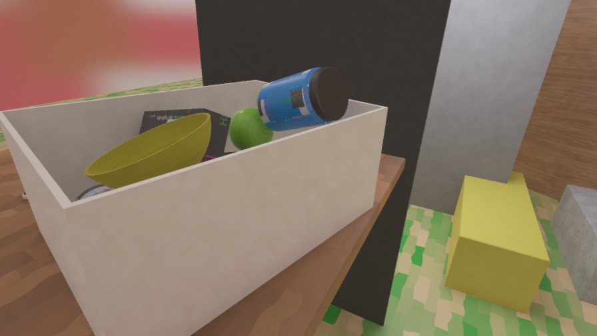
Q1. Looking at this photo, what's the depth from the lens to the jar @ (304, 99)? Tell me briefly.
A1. It's 41 cm away.

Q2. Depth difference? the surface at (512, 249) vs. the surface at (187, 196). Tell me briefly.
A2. Roughly 97 cm.

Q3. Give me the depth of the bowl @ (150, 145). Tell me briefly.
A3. It's 37 cm away.

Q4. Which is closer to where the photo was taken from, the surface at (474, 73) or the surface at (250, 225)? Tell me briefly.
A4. Pretty sure it's the surface at (250, 225).

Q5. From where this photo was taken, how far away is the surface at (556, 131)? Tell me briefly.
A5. Depth: 211 cm.

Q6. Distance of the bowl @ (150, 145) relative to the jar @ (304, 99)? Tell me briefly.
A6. Approximately 20 cm.

